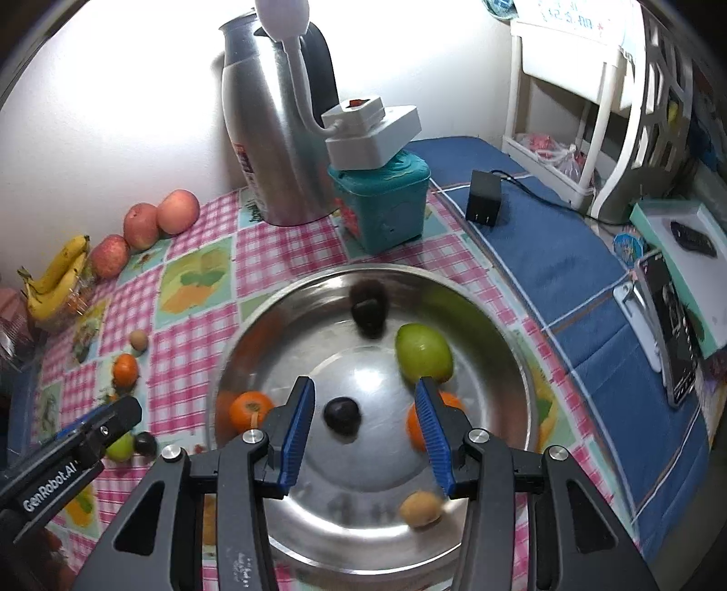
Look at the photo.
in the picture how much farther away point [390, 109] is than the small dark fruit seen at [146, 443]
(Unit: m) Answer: 0.051
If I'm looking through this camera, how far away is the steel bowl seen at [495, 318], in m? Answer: 0.190
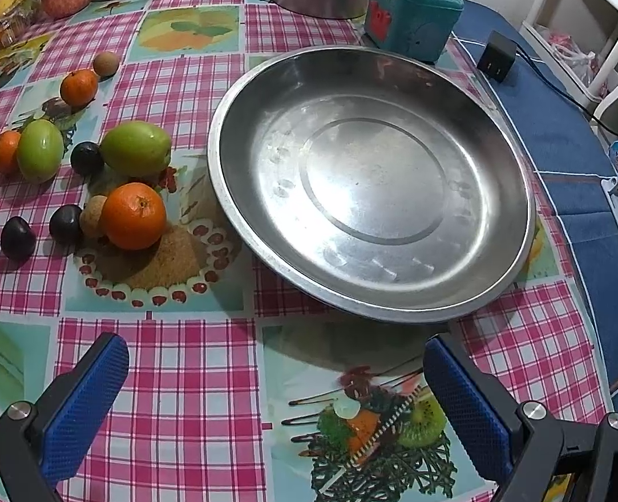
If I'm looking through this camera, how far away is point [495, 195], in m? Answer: 0.243
